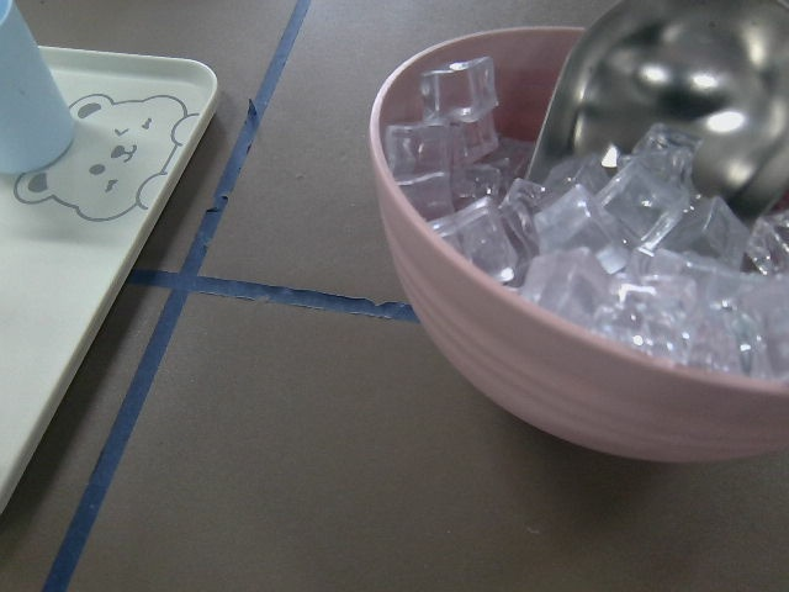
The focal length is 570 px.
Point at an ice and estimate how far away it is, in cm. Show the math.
Location: (565, 283)
Endpoints: (533, 261), (606, 298)
Span in pixels = √((606 − 533)² + (298 − 261)²) = 82 px
Physical span ≈ 2.6 cm
Depth = focal length × physical span ÷ span in pixels = 570 × 2.6 ÷ 82 = 18.1 cm
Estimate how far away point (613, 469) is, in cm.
24.0
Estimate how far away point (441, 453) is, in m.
0.248
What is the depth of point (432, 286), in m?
0.168
